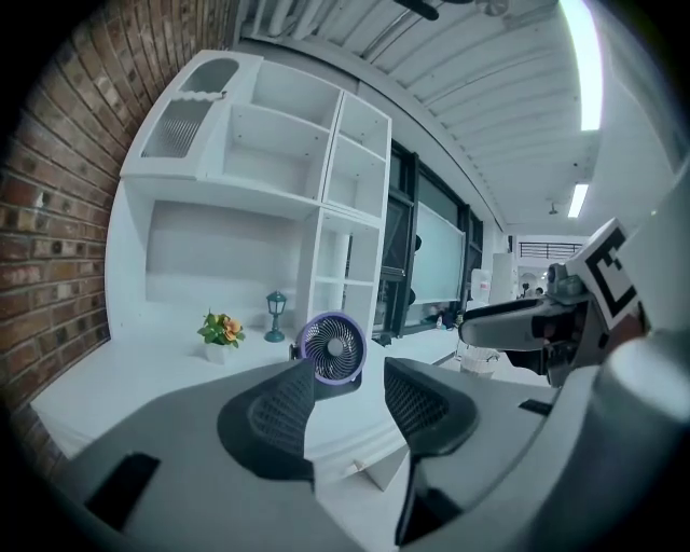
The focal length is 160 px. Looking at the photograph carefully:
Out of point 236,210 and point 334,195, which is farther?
point 334,195

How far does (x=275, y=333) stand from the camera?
57.1 cm

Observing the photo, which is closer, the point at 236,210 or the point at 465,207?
the point at 236,210

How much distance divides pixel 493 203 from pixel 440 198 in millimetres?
1425

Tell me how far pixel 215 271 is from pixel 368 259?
27.44 inches

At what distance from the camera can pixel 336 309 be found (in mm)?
908

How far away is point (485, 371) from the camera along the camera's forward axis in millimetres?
1100

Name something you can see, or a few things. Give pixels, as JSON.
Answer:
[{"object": "small knob", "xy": [361, 466]}]

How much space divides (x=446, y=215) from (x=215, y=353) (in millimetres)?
3000

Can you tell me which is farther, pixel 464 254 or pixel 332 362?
pixel 464 254

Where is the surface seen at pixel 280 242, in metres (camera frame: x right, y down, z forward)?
(-0.327, -0.176, 0.756)

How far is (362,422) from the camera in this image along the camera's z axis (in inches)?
10.21

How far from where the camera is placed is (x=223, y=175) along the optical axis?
54.0 centimetres

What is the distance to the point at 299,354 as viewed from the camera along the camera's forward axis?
0.297 metres

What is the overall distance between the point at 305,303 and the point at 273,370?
510 mm

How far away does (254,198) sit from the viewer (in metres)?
0.495

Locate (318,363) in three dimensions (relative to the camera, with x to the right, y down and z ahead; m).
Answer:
(-0.059, 0.174, 0.304)

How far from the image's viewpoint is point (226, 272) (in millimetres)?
642
